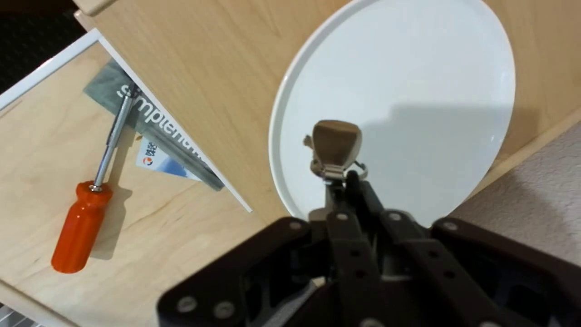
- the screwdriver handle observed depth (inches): 12.0
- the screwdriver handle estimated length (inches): 3.4
